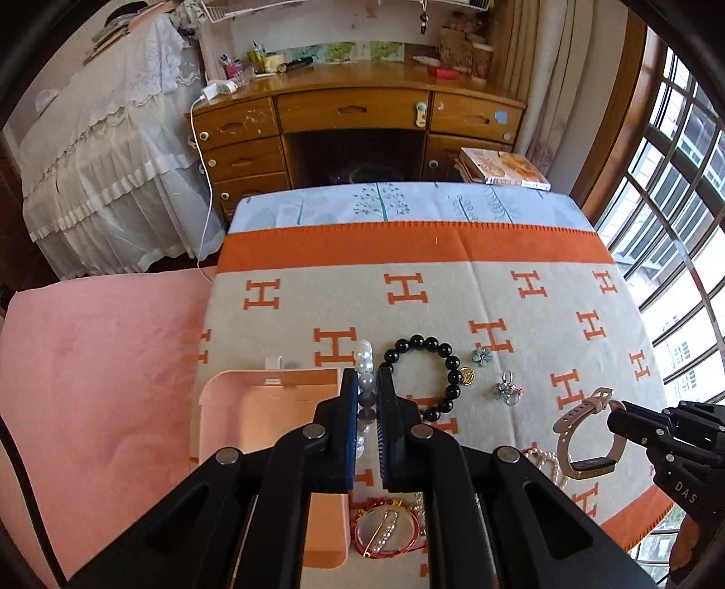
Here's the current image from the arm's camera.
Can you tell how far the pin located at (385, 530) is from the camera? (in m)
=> 0.19 meters.
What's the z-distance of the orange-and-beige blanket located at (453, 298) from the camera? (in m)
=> 0.32 meters.
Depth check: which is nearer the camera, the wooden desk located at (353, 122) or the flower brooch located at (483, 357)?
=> The flower brooch.
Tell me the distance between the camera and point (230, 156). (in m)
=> 0.84 meters.
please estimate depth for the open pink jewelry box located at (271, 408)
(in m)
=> 0.26 meters.
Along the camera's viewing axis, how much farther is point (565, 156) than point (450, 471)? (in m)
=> 0.61 meters.
